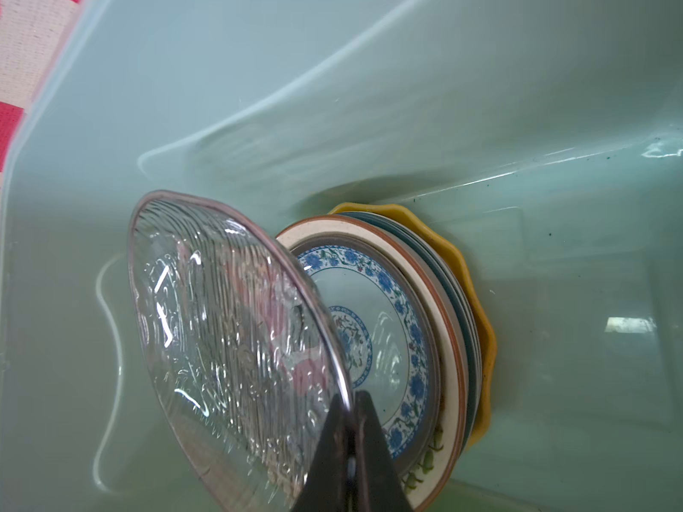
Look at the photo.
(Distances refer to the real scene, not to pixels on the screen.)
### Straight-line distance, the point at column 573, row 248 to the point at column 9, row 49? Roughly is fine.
~38 cm

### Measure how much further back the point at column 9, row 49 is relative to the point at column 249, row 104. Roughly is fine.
~7 cm

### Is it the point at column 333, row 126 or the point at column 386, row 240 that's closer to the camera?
the point at column 333, row 126

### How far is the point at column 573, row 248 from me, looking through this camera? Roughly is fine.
~17 cm

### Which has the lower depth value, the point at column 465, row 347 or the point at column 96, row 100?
the point at column 96, row 100

